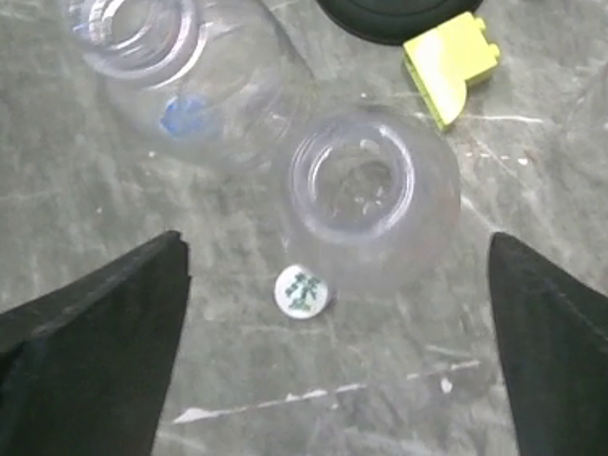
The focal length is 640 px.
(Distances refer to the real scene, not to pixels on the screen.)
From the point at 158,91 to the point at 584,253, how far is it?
9.94 inches

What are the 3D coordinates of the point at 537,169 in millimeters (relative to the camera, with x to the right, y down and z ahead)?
(127, -31, 337)

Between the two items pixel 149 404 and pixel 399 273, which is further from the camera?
pixel 399 273

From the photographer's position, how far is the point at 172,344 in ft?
0.467

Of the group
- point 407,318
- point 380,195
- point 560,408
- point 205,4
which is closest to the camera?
point 560,408

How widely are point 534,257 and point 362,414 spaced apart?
253 millimetres

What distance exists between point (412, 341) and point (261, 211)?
0.109 metres

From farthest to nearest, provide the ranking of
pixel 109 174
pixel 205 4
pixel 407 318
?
pixel 109 174 > pixel 407 318 > pixel 205 4

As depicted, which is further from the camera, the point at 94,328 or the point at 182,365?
the point at 182,365

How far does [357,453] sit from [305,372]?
5.1 centimetres

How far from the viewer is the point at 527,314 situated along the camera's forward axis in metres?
0.111

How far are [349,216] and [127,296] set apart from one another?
0.202ft

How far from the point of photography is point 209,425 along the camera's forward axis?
14.48 inches

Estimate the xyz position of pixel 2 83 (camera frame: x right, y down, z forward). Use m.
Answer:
(-0.180, -0.087, 0.388)

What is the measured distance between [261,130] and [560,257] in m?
0.198

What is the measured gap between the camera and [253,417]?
364 mm

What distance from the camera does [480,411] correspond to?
34.4cm

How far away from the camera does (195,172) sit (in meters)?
0.369

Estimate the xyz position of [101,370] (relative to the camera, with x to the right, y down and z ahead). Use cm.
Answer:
(-3.2, 2.2, 10.6)

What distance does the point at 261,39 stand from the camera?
196 millimetres

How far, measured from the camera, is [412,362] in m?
0.349

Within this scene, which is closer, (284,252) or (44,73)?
(284,252)

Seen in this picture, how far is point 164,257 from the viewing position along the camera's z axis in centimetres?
13.4
